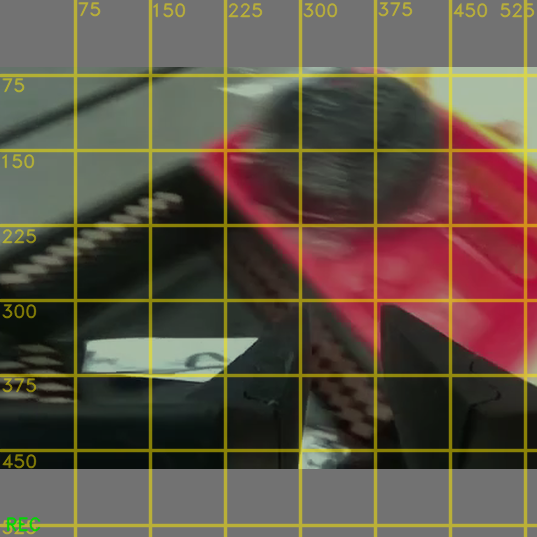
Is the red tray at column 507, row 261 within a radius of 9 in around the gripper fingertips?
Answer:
yes
